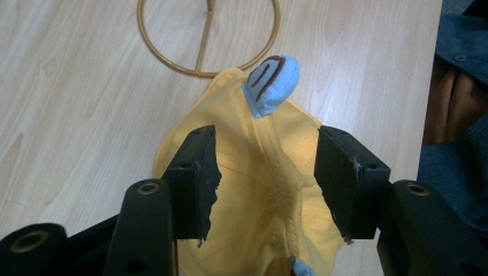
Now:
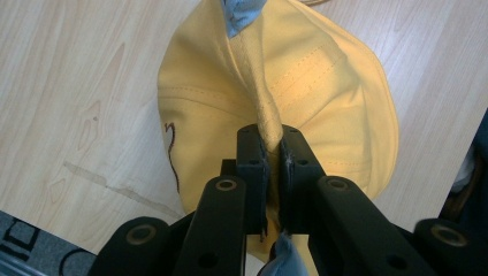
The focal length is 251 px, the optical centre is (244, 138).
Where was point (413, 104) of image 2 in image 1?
hidden
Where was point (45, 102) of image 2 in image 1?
out of view
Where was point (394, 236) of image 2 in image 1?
on the gripper
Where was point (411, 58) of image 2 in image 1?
[338, 115]
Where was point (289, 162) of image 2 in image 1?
on the gripper
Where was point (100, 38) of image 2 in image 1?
out of view
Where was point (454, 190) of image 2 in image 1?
hidden
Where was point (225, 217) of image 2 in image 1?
on the gripper
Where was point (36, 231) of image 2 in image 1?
out of view
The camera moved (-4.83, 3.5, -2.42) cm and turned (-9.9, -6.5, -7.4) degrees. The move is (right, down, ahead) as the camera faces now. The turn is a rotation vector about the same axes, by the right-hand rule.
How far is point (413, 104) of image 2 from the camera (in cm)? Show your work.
Same point in image 1: hidden, so can't triangulate
Depth by eye ~ 27.7 cm
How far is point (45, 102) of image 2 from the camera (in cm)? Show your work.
Same point in image 1: out of view, so can't triangulate
Depth by eye ~ 29.1 cm
